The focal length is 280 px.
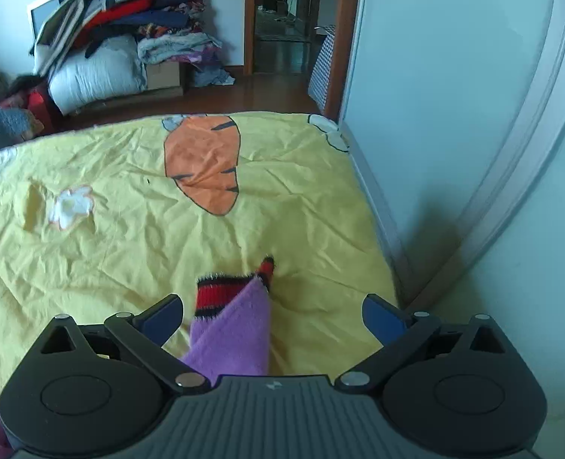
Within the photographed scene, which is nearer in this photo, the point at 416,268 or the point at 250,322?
the point at 250,322

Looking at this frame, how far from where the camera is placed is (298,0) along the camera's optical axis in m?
2.670

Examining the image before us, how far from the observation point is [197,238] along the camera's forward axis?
0.217 m

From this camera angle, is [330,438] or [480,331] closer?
[330,438]

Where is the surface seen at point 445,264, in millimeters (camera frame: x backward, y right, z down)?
(-432, 287, 60)

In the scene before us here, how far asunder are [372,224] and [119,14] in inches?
67.95

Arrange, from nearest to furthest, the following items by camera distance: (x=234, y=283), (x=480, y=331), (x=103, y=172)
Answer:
(x=480, y=331) < (x=234, y=283) < (x=103, y=172)

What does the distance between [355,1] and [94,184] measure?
3.215ft

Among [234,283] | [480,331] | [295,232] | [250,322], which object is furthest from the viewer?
[295,232]

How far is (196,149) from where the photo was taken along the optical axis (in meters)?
0.294

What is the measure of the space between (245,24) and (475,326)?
2159 millimetres

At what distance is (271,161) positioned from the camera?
0.282 m

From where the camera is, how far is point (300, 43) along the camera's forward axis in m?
2.944

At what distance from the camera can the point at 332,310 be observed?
184mm

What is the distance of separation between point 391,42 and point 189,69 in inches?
58.07

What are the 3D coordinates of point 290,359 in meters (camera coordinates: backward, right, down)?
(-0.161, 0.005, 0.080)

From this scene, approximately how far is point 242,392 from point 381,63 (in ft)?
2.730

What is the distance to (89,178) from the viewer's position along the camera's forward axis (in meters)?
0.263

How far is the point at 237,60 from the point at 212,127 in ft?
6.156

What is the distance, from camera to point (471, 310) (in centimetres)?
35.4

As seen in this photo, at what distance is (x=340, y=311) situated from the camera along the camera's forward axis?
18.4 centimetres

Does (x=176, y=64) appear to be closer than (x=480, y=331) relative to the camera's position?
No

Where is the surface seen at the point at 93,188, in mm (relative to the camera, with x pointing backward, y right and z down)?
(-253, -204, -45)
